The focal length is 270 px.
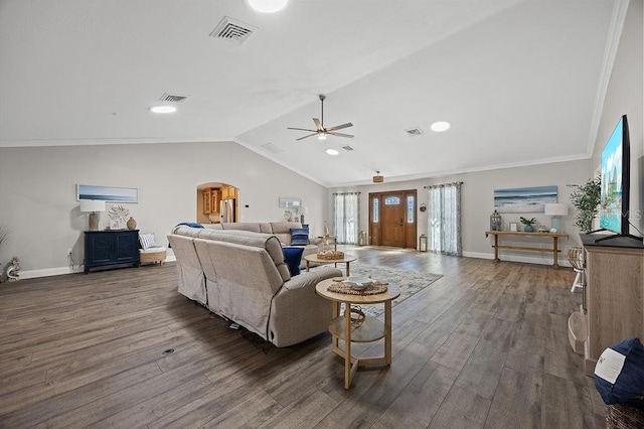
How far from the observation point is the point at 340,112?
5.36 metres

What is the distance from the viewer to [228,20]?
2.51 metres

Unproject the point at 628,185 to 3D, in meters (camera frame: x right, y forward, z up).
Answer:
(2.32, 2.05, 0.22)

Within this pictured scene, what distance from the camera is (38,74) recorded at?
2855 mm

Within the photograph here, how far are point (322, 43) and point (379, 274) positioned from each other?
12.8 ft

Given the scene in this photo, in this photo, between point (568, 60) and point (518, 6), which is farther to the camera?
point (568, 60)

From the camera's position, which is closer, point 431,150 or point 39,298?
point 39,298

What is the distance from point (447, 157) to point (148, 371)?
22.9ft

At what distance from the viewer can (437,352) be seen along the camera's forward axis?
2324mm

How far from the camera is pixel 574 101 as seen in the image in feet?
13.5

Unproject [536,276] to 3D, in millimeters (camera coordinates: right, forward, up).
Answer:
(4023, 5066, -1159)

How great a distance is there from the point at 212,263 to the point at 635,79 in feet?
13.9

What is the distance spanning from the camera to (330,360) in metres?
2.22

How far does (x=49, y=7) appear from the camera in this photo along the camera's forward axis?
204 centimetres

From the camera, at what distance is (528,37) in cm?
306

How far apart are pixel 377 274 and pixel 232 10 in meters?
4.48

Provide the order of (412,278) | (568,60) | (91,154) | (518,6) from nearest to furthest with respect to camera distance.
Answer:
(518,6) → (568,60) → (412,278) → (91,154)

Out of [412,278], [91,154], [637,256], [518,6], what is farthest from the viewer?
[91,154]

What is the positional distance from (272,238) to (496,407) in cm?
197

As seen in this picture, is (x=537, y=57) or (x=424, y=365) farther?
(x=537, y=57)

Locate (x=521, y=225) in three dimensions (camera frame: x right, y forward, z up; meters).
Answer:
(4.80, 6.50, -0.25)

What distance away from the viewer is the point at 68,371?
208cm

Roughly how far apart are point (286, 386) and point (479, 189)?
719 cm
